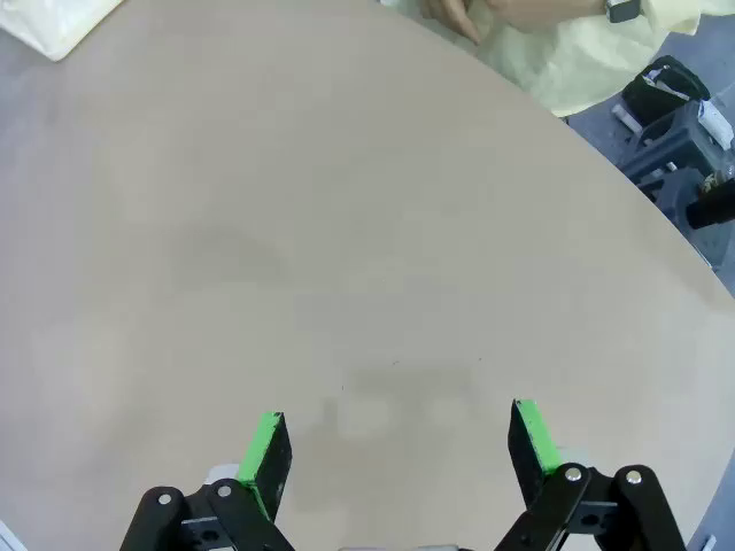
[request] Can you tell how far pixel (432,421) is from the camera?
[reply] Approximately 10.1 in
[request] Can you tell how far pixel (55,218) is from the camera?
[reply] Approximately 9.8 in
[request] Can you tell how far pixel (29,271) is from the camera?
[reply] Approximately 9.4 in
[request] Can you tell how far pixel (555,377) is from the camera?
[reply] Approximately 10.6 in
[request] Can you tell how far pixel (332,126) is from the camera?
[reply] Approximately 11.1 in
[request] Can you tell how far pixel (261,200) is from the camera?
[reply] Approximately 10.5 in
